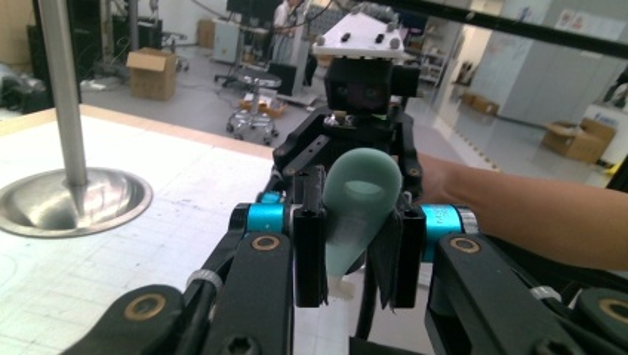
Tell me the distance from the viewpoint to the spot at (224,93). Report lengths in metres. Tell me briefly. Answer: About 3.33 m.
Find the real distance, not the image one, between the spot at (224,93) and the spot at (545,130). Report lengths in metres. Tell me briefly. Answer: About 3.93 m, straight-line.
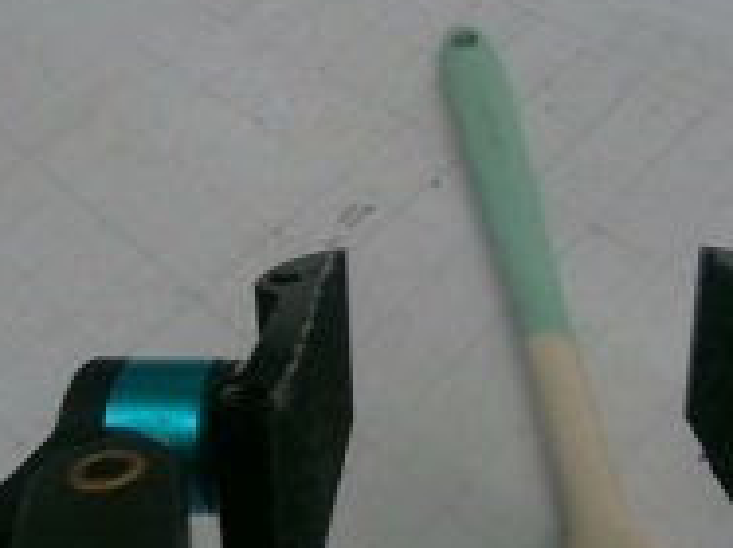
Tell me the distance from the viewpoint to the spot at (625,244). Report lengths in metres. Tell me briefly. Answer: About 0.19 m.
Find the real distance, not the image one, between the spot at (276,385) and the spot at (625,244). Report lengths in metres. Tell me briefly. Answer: About 0.13 m, straight-line.
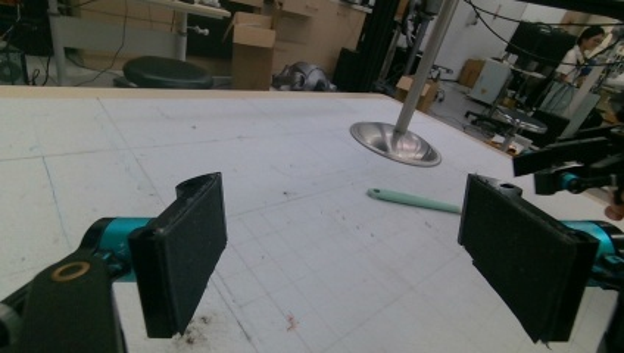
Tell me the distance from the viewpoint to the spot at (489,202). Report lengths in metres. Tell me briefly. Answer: About 0.09 m.
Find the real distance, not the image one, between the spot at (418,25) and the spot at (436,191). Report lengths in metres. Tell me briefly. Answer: About 3.63 m, straight-line.
